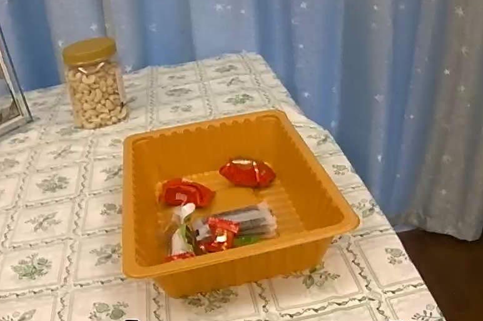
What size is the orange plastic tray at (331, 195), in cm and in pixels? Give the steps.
Actual size ≈ 21.4 cm
Opposite edges: (122, 223), (333, 182)
Size in the image = sqrt((333 - 122)^2 + (223 - 182)^2) = 215 px
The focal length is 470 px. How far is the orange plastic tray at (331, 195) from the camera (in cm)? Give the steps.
Depth = focal length * actual size / size in the image = 470 * 21.4 / 215 = 46.8 cm
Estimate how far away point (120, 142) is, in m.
0.700
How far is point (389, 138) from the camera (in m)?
1.257
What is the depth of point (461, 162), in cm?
141.9
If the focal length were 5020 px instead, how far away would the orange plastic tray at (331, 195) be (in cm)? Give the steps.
Depth = focal length * actual size / size in the image = 5020 * 21.4 / 215 = 499.7 cm
